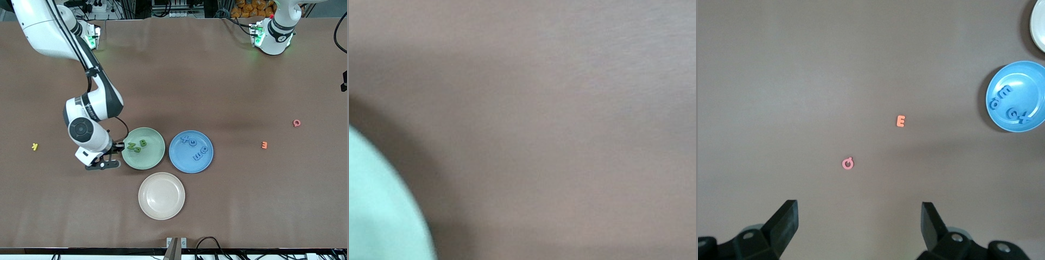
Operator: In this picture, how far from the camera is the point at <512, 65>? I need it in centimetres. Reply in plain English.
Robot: Seen from the camera, the point at <512, 65> lies at a depth of 21.8 centimeters.
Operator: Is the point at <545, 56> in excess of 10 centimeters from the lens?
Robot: yes
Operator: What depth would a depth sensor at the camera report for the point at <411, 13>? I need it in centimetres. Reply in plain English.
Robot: The point at <411, 13> lies at roughly 21.1 centimeters from the camera.
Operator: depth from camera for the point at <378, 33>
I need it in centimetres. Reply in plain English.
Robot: The camera sees the point at <378, 33> at a depth of 21.2 centimeters.
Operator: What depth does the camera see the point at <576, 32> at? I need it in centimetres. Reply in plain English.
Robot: The point at <576, 32> lies at roughly 21.7 centimeters from the camera.
